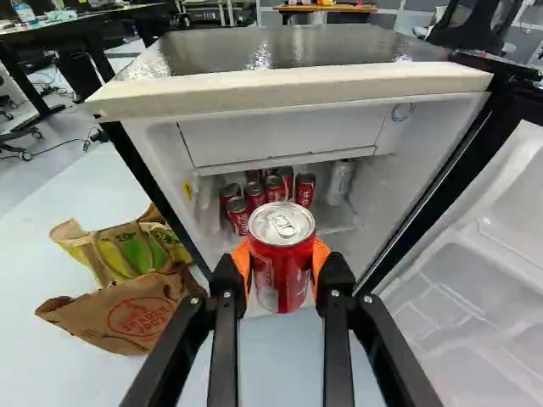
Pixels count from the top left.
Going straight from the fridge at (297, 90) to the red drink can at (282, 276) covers 7.0 inches.
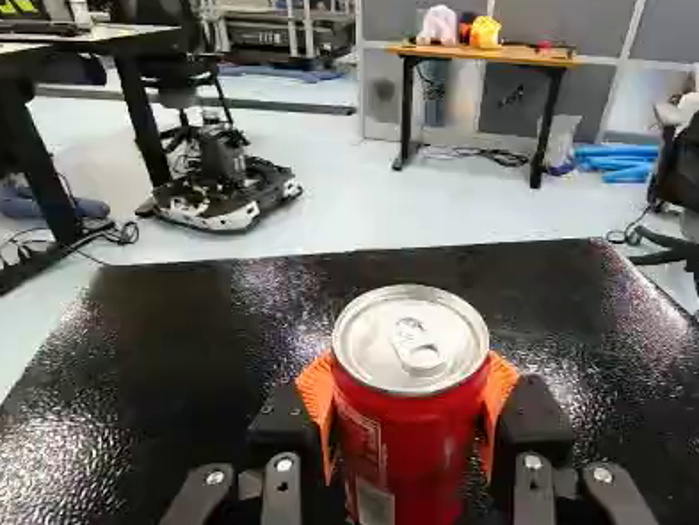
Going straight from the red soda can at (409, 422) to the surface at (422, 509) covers 2.2 inches.
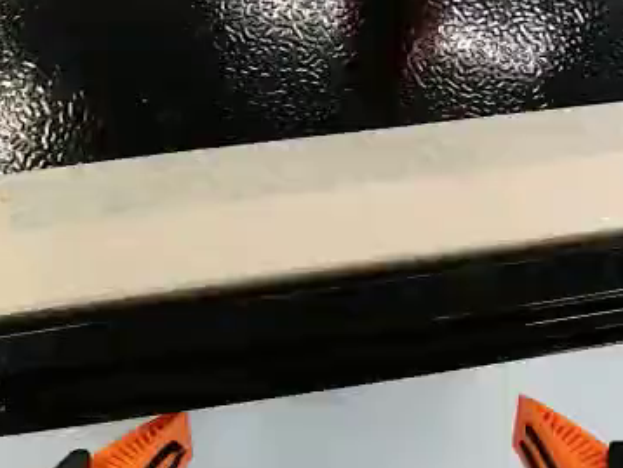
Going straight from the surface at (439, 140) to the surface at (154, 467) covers 6.3 inches.
